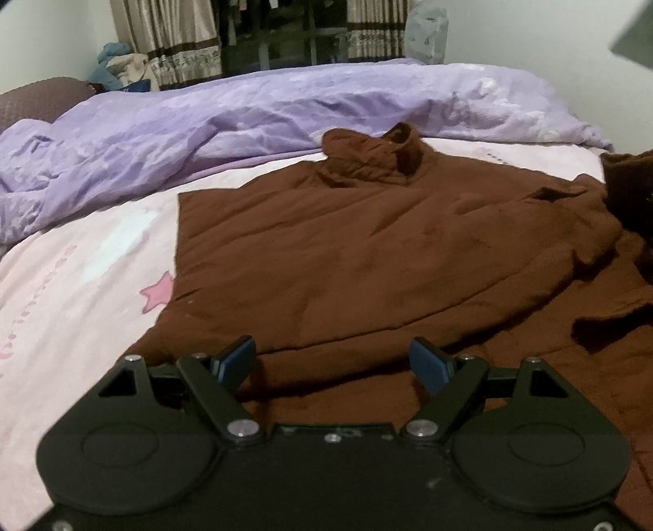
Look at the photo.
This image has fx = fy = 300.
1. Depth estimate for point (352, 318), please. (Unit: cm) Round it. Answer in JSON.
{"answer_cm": 17}
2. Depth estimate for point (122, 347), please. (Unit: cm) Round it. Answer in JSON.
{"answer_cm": 20}
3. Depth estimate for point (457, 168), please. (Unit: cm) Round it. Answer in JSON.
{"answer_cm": 35}
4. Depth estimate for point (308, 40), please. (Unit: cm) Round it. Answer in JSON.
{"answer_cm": 271}
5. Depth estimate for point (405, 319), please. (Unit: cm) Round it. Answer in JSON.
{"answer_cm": 17}
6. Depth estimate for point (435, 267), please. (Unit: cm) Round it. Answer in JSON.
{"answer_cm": 19}
